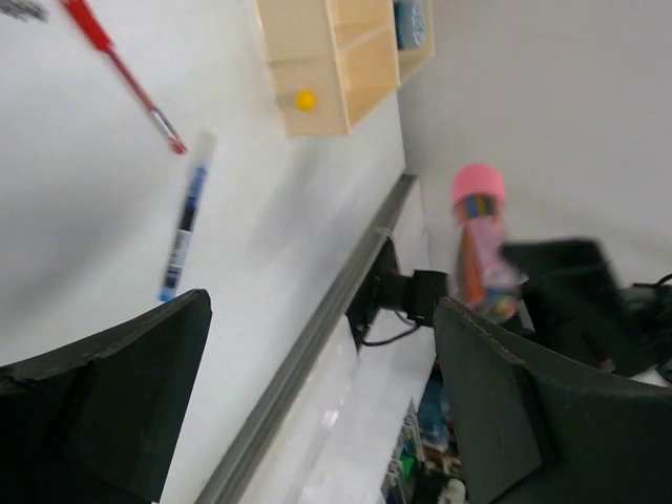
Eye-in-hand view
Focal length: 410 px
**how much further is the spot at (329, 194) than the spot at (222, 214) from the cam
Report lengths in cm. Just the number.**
17.7

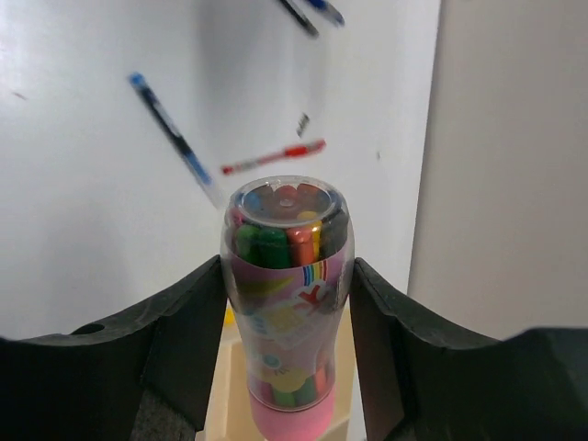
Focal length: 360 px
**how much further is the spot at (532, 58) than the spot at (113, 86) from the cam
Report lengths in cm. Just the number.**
24.6

